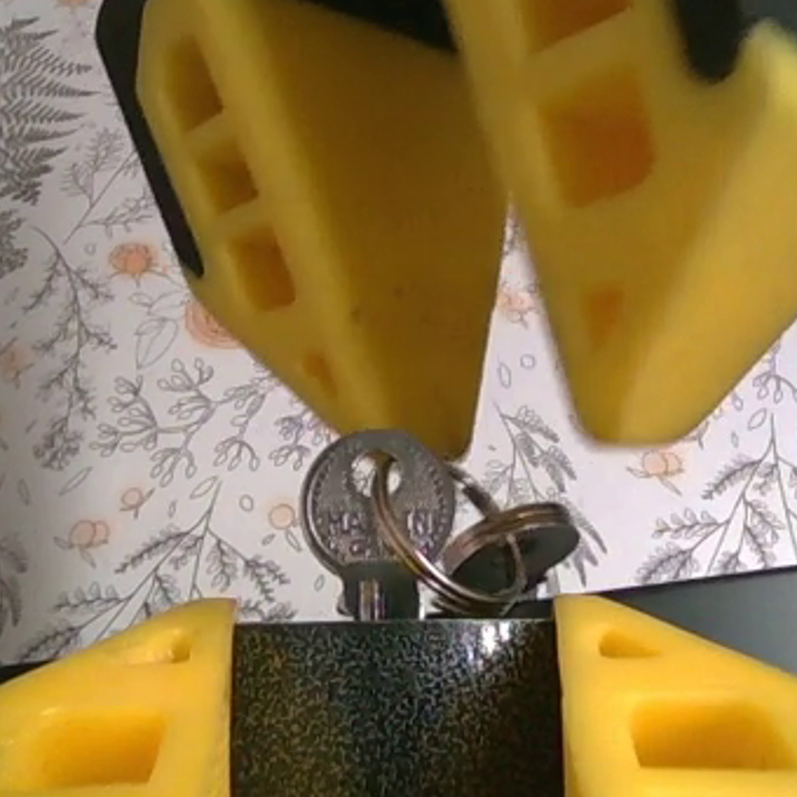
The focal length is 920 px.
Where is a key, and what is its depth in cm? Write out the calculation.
Position in the image: (380, 591)
Edges: (303, 526), (451, 526)
Size in pixels = 451 - 303 = 148 px
Actual size ≈ 1.5 cm
Distance from the camera = focal length * actual size / size in pixels = 920 * 1.5 / 148 = 9.3 cm
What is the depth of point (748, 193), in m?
0.068
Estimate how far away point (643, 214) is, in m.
0.073
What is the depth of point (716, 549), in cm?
30.2
